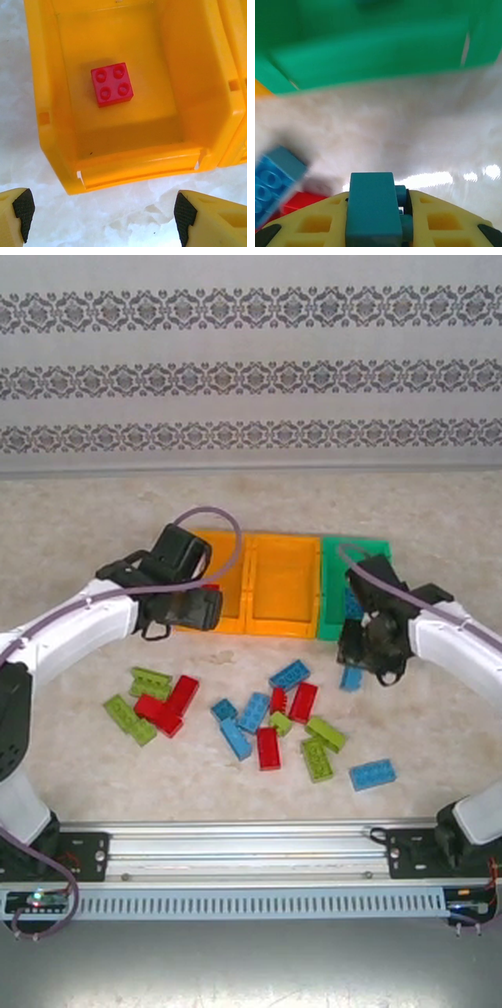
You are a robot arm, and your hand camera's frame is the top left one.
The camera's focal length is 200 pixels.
would 26 centimeters of forward travel leave the gripper short of the square four-stud red brick at (x=112, y=84)
(A) Yes
(B) No
(B) No
In the wrist camera image, does the gripper need to move up or down to point straight at the square four-stud red brick at (x=112, y=84)?
(A) up
(B) down
(A) up
How far sideways must you move the gripper to be aligned with the orange container at (x=136, y=172)?
(A) right: 2.5 centimeters
(B) left: 2.5 centimeters
(A) right: 2.5 centimeters
How far from the camera would you say the orange container at (x=136, y=172) is?
(A) 10.5 centimeters
(B) 15.2 centimeters
(C) 7.3 centimeters
(B) 15.2 centimeters
